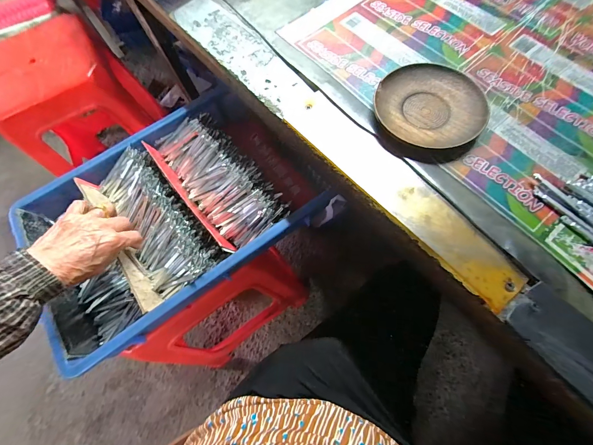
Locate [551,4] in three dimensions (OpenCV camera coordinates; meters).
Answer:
(0.330, -0.281, 0.357)

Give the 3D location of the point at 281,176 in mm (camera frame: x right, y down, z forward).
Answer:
(-27, -83, 495)

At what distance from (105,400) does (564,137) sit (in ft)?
3.844

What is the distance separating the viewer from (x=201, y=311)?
462 millimetres

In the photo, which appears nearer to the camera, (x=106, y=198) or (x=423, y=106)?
(x=423, y=106)

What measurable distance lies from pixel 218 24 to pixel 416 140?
1.089ft

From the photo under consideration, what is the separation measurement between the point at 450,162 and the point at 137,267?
1.380 ft

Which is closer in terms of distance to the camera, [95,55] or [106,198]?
[106,198]

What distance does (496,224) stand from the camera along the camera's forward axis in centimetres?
25.5

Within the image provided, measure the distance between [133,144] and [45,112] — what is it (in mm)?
377

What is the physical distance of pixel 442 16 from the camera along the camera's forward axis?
0.364m

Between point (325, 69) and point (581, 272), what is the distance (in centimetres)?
33.3

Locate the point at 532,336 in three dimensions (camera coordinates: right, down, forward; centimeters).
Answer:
(18.3, 8.8, 21.5)

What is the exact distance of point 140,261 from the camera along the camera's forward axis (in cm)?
40.8

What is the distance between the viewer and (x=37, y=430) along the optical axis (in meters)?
0.815

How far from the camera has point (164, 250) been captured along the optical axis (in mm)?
400

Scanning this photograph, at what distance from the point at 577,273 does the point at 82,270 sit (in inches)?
19.08

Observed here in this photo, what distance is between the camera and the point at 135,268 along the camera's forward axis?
38.9cm

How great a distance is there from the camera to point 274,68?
14.17 inches

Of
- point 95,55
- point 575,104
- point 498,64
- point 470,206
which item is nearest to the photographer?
point 470,206

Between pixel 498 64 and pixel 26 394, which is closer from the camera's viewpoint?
pixel 498 64

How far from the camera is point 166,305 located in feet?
1.174

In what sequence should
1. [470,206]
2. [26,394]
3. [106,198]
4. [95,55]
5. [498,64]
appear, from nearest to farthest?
[470,206] → [498,64] → [106,198] → [95,55] → [26,394]
